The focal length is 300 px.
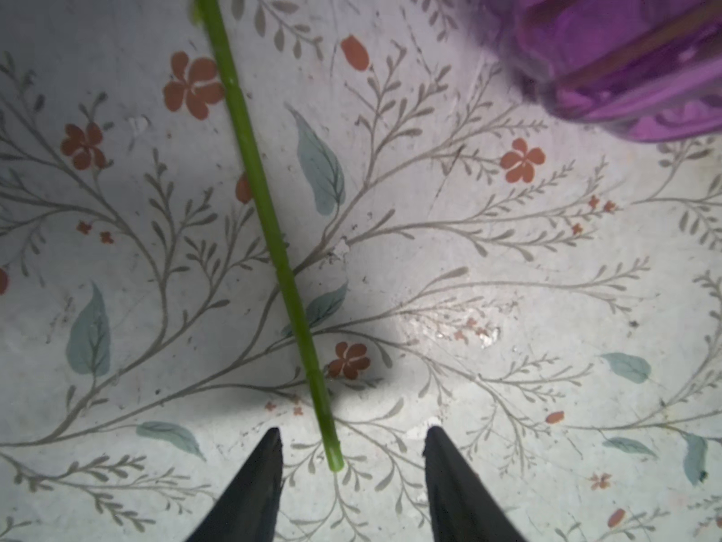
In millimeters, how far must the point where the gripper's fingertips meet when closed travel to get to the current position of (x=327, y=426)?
26

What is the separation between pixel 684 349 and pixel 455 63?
0.471ft

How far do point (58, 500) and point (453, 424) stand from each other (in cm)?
15.6

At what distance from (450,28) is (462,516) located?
4.69 inches

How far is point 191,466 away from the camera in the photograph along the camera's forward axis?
0.116 m

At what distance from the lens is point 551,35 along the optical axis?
0.074 metres

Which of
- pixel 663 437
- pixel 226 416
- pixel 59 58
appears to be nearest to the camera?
pixel 59 58

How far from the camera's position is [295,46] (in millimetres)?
87

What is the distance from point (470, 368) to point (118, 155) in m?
0.137

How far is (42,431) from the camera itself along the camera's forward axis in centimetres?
10.6

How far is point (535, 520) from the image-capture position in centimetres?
14.5

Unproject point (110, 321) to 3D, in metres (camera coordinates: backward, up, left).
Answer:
(-0.099, -0.016, 0.084)

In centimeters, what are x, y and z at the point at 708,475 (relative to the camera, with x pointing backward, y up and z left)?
(-15.0, -9.2, -16.7)

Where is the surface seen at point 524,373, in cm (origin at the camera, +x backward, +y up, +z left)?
(-12.4, -3.9, -6.5)

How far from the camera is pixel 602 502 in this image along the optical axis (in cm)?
14.6

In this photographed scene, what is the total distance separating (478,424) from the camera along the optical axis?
127mm

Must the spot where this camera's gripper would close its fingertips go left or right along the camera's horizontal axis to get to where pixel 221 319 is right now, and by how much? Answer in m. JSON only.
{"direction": "left", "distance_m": 0.045}

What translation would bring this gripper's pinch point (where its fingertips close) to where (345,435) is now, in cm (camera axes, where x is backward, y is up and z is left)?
(-2.7, -1.0, 0.3)

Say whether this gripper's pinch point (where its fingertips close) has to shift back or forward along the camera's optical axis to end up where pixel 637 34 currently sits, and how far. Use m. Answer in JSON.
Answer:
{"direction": "back", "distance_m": 0.033}

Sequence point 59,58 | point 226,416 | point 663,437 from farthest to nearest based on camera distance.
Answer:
1. point 663,437
2. point 226,416
3. point 59,58

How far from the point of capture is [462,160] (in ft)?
0.330

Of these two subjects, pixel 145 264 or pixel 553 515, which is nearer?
pixel 145 264

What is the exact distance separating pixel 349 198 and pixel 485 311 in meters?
0.064

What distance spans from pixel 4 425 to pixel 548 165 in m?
0.207

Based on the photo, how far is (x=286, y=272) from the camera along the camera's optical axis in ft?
0.334

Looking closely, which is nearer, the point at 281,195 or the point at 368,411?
the point at 281,195

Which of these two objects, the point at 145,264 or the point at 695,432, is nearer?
the point at 145,264
